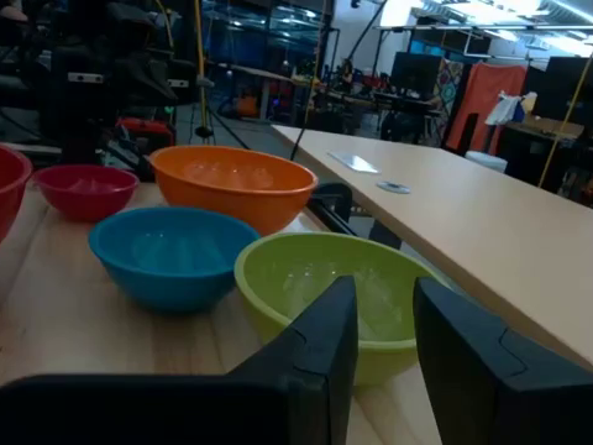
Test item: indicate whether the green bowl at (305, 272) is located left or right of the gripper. Should be left.
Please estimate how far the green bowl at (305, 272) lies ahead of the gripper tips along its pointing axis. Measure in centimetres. 26.5 centimetres in the pointing direction.
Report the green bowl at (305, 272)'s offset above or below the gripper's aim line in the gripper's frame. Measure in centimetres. The gripper should go 13.2 centimetres down.
